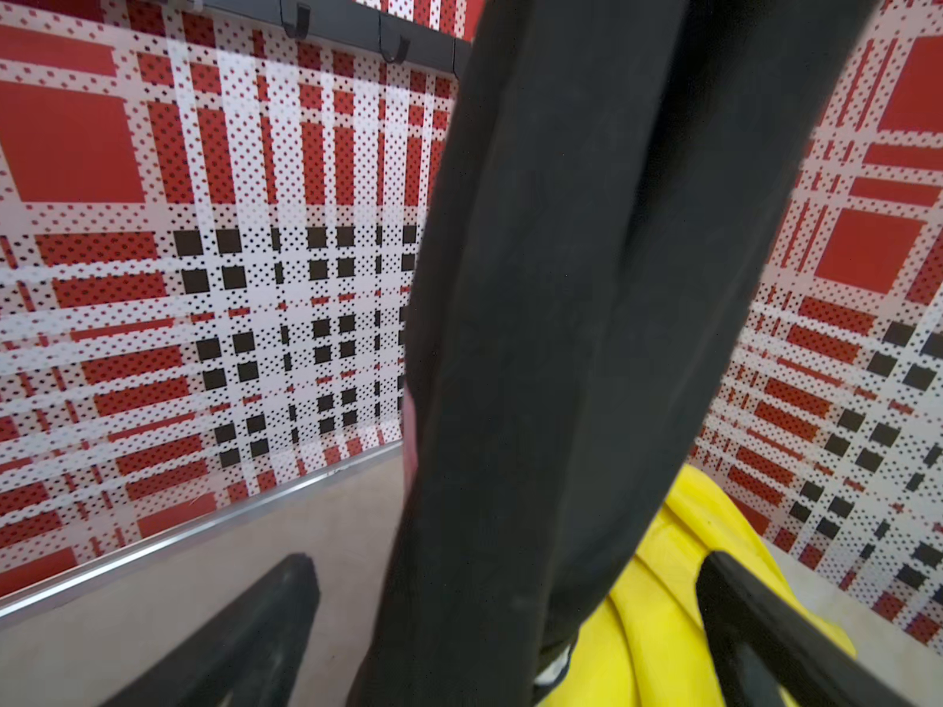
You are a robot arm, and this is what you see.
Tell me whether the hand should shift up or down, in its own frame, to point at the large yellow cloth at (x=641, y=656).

down

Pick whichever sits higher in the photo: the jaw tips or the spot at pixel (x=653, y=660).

the jaw tips

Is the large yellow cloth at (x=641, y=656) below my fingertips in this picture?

yes

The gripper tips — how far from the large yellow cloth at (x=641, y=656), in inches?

7.5 inches

